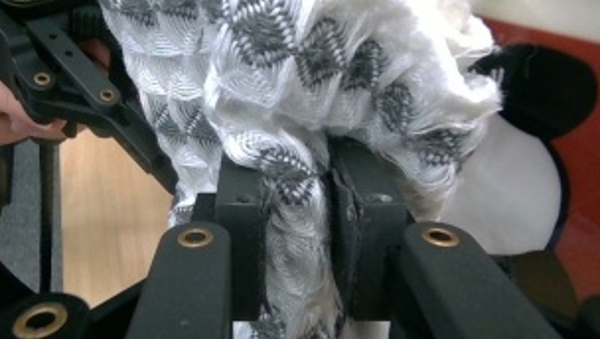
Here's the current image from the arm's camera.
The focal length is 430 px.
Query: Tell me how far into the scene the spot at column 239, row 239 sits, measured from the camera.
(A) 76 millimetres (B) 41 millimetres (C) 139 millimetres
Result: (A) 76 millimetres
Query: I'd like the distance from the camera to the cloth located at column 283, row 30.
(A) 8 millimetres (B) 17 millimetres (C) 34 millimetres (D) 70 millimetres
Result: (D) 70 millimetres
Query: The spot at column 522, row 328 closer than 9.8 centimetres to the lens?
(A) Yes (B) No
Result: (A) Yes
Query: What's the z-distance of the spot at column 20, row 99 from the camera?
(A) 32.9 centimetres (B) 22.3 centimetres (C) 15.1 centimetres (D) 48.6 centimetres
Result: (C) 15.1 centimetres
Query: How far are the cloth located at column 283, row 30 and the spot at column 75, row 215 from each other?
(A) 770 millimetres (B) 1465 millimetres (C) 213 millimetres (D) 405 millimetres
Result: (D) 405 millimetres
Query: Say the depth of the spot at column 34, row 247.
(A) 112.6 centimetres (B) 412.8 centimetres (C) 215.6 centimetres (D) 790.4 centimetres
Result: (A) 112.6 centimetres
